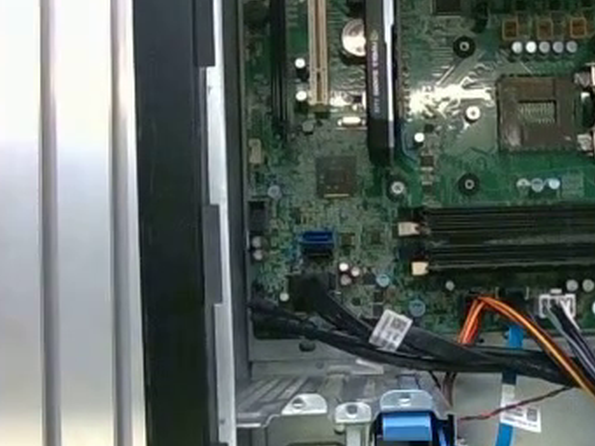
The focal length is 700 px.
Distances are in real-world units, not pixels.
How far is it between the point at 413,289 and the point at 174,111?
18.3 centimetres

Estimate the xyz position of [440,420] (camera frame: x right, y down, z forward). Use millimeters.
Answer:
(50, 69, 233)

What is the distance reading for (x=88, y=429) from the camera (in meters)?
0.401

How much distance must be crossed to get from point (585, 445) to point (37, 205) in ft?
1.121

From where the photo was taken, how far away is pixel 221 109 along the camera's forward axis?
0.771 feet

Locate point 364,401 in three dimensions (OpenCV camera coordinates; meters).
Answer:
(0.023, 0.061, 0.231)

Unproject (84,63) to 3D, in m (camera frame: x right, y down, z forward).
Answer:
(-0.120, -0.090, 0.428)

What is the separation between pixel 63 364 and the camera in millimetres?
407

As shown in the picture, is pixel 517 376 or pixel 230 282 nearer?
pixel 230 282

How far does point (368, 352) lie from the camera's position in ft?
1.023

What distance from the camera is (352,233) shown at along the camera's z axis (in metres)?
0.376

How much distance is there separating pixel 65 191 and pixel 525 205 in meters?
0.259

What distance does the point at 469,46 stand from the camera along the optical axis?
0.380 meters

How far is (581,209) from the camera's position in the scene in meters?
0.358

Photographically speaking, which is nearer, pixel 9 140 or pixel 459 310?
pixel 459 310

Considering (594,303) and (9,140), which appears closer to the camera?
(594,303)

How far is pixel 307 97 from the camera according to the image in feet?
1.253

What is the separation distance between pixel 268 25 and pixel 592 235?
20.8cm

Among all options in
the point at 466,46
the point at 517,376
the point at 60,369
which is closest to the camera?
the point at 517,376

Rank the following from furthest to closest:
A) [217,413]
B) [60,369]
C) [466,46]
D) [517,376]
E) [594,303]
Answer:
[60,369] > [466,46] > [594,303] > [517,376] > [217,413]

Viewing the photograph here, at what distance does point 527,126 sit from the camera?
37.0 centimetres

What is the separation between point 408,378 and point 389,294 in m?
0.076

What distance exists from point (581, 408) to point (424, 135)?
0.178 m
